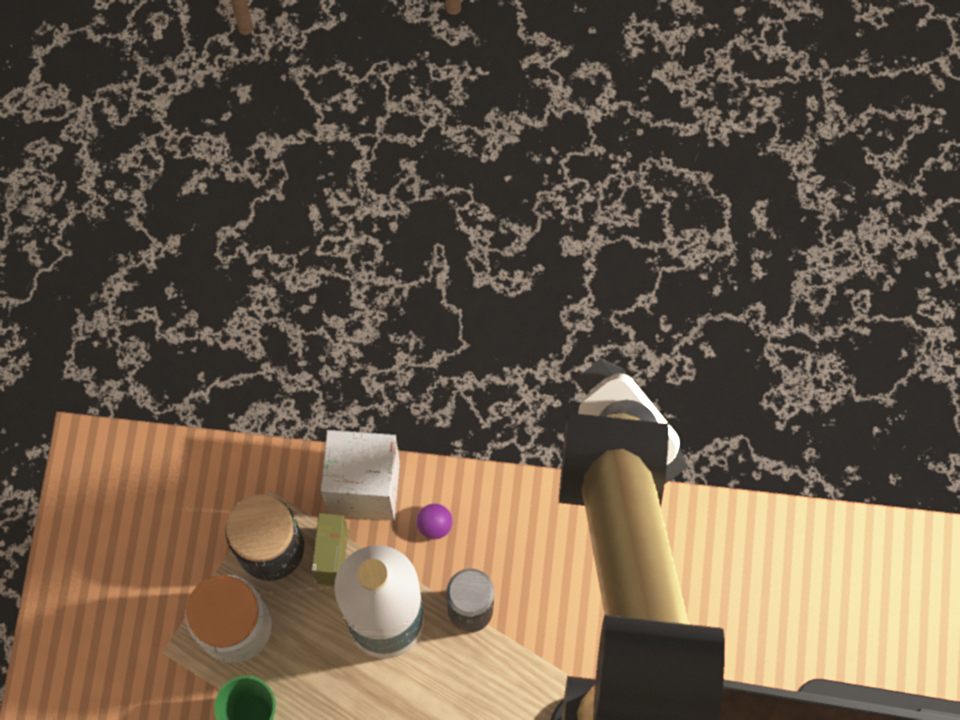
How far does point (416,663) sit from the bottle located at (380,601)?
0.28 m.
Can you tell how much farther the camera is from point (802,153) than from the ball located at (434,521)?
1.15 m.
Give me the direct distance from the jar located at (228,618) to point (371,439).
0.25 m.
From the ball located at (434,521), how far is point (508,70)?
1.40 m.
Tell me if the bottle located at (380,601) is nearer to the camera than 1 m. Yes or no?
No.
Tell me the distance from the viewpoint to the jar located at (228,618).
2.05 m.
